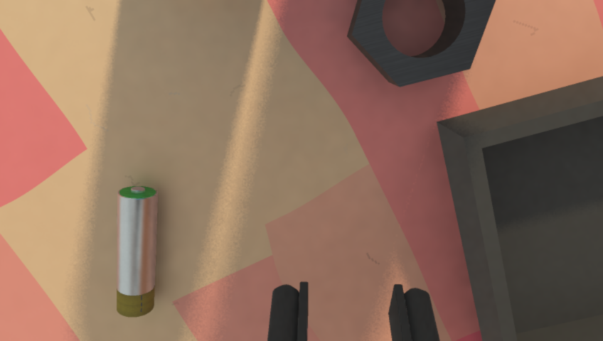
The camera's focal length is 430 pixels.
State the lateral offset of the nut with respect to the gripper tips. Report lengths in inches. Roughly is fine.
right: 1

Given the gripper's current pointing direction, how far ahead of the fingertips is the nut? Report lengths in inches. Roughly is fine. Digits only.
2

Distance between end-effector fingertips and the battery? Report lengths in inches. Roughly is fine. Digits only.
3

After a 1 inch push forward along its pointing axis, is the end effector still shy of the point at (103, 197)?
yes

